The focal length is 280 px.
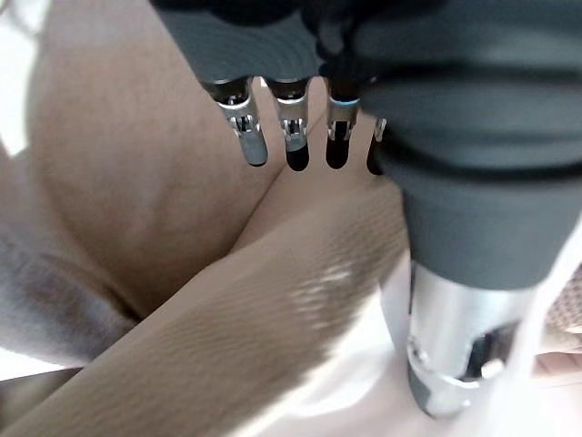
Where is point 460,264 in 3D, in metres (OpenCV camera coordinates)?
(0.044, 0.008, 0.077)

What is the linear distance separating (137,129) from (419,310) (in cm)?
27.3

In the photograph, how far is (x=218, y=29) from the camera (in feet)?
0.218

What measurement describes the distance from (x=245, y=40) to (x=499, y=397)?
15.2 centimetres

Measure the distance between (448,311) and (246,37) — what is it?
94mm

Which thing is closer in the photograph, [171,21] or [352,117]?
[171,21]

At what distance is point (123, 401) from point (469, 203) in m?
0.131

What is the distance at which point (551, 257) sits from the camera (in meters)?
0.071

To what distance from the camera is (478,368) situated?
102mm

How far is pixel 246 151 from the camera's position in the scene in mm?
139

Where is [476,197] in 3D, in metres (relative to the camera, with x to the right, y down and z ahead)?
(0.038, -0.008, 0.061)

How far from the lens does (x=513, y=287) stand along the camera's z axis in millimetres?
78

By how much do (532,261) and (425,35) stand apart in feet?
0.195

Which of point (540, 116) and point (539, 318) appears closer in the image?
point (540, 116)

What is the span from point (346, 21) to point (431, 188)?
3.8cm

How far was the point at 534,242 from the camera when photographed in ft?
0.220

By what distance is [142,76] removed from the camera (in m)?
0.246

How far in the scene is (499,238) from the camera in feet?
0.221

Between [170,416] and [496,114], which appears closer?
[496,114]

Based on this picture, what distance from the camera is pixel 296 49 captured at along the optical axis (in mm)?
68

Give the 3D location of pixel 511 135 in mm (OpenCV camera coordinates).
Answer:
(38, -18, 51)

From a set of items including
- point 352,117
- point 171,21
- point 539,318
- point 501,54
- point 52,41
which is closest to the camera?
point 501,54

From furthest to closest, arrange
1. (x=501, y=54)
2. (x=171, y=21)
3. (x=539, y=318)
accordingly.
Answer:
1. (x=539, y=318)
2. (x=171, y=21)
3. (x=501, y=54)
